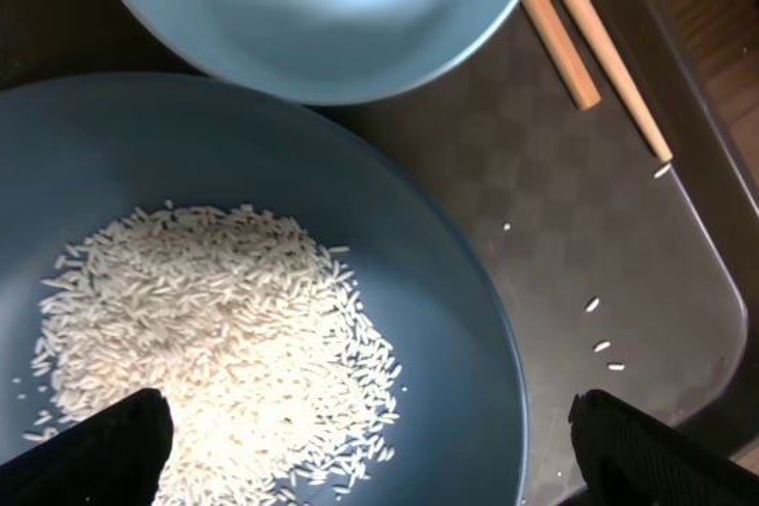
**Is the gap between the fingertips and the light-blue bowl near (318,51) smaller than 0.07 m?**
no

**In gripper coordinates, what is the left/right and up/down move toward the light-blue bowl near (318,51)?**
left 0.017 m and up 0.066 m

